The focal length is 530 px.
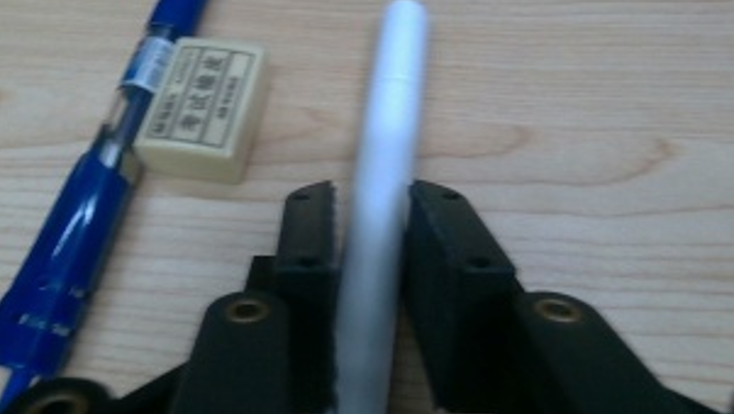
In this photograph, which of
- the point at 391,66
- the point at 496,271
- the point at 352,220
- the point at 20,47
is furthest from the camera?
the point at 20,47

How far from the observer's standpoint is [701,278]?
118mm

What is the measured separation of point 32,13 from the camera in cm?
14.2

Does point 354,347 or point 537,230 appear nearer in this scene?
point 354,347

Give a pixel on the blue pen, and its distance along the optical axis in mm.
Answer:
[103, 171], 109 mm

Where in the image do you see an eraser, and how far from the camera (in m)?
[206, 108], 0.115 m

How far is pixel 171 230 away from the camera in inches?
4.50

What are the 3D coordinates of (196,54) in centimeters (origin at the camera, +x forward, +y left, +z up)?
(12.2, 4.0, 3.6)

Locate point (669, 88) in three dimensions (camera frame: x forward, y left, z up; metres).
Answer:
(0.142, -0.076, 0.030)

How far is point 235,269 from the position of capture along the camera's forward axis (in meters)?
0.11

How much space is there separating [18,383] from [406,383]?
70 mm

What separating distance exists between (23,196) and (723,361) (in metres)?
0.15

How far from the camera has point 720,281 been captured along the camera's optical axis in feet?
0.39

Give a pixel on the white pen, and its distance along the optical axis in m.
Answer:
(388, 135), 0.102 m

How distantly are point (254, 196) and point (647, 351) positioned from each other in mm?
87

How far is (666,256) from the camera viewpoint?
119mm

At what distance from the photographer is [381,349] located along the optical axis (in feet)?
0.28

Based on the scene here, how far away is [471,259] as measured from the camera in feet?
0.25

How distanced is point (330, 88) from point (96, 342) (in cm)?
8.0

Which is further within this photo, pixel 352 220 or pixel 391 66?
pixel 391 66
